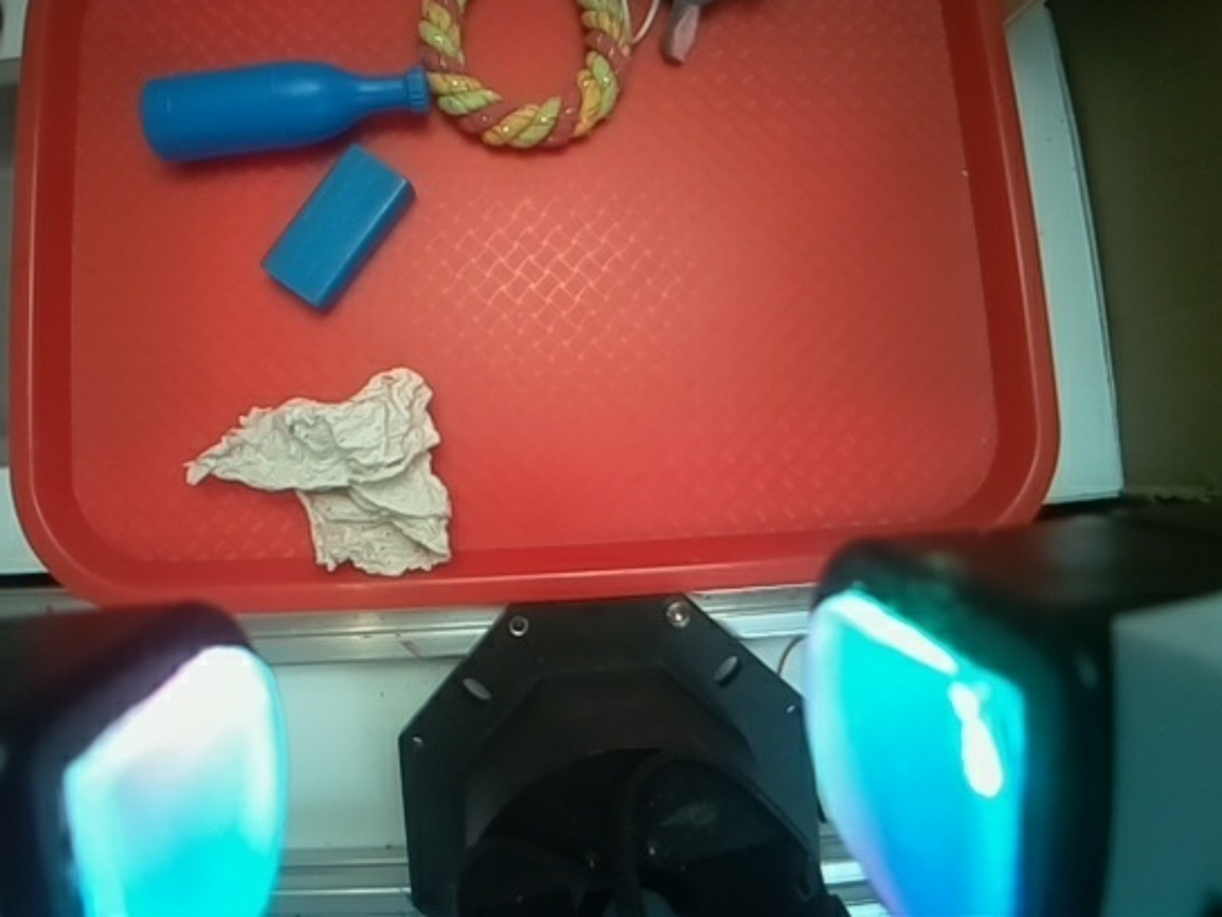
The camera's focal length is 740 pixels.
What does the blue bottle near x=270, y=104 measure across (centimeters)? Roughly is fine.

Around 3 centimeters.

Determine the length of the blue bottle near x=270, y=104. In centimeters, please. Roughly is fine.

Around 10 centimeters.

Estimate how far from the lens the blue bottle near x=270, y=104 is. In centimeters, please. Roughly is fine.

Around 26 centimeters.

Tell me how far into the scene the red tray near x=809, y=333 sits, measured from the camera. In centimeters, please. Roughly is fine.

Around 28 centimeters.

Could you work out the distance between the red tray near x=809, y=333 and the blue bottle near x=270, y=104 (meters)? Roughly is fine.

Around 0.21 meters.

